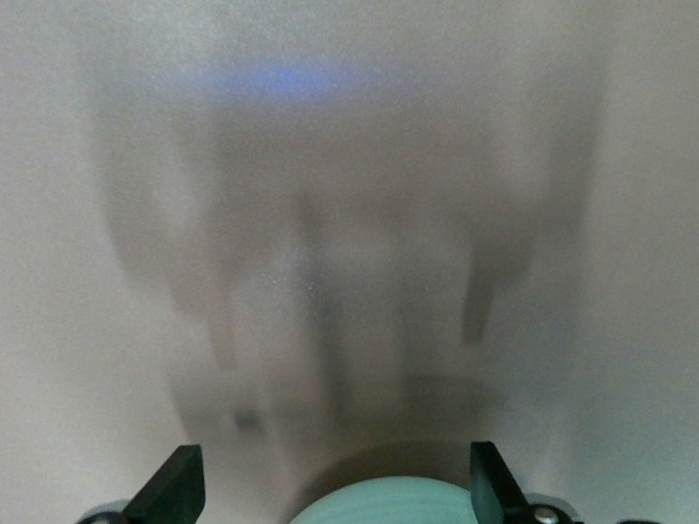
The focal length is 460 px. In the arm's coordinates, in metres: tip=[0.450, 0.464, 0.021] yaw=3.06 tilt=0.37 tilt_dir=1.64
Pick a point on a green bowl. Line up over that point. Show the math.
Green bowl: pixel (389, 521)
Where the gripper would land: (338, 400)
Gap right in the image ≈ 0.018 m
Gap up in the image ≈ -0.023 m
Image right, in the arm's axes = (cos(yaw), sin(yaw)) = (cos(3.06), sin(3.06)) = (-0.997, 0.082)
Image up, in the arm's axes = (-sin(yaw), cos(yaw)) = (-0.082, -0.997)
Move = gap right × image right + gap up × image up = 0.018 × (-0.997, 0.082) + (-0.023) × (-0.082, -0.997) = (-0.016, 0.024) m
Target = tip + move = (0.450, 0.464) + (-0.016, 0.024) = (0.434, 0.488) m
Length of the move = √((-0.016)² + 0.024²) = 0.029 m
Lined up before the move (within 0.02 m)? 0.029 ≥ 0.02, so no
